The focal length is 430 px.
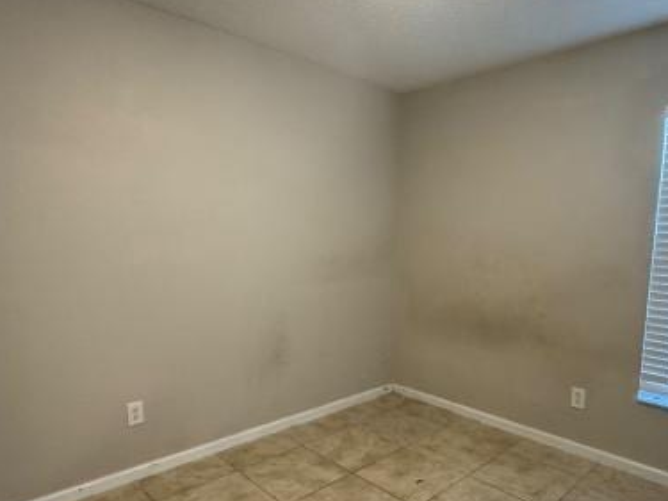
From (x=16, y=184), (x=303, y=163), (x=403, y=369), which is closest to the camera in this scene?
(x=16, y=184)

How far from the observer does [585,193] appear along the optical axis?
7.90ft

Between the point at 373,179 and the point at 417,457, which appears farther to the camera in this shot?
the point at 373,179

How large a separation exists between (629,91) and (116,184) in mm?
2636

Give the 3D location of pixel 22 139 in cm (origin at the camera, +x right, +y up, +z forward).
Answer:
(-128, 44, 195)

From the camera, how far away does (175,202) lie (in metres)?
2.36

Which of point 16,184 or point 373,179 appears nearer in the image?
point 16,184

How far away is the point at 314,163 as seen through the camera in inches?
116

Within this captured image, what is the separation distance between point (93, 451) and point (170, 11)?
7.23 feet

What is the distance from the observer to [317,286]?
299 centimetres

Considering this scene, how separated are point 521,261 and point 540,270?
138 millimetres

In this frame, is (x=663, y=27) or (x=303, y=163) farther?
(x=303, y=163)

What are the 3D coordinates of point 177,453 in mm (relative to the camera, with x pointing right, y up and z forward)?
(-861, -1144, 2367)

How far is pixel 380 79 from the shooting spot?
3195 millimetres

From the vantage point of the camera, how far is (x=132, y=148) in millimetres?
2223

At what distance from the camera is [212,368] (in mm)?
2498

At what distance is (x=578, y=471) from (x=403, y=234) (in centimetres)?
198

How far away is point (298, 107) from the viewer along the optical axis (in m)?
2.85

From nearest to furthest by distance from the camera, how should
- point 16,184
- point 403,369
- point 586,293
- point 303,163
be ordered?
point 16,184 → point 586,293 → point 303,163 → point 403,369

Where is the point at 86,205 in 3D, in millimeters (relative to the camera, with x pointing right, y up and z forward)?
(-1122, 185, 2098)

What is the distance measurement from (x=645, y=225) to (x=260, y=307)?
2.20m

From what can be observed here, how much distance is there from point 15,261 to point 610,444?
10.2ft

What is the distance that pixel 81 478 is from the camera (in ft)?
6.81
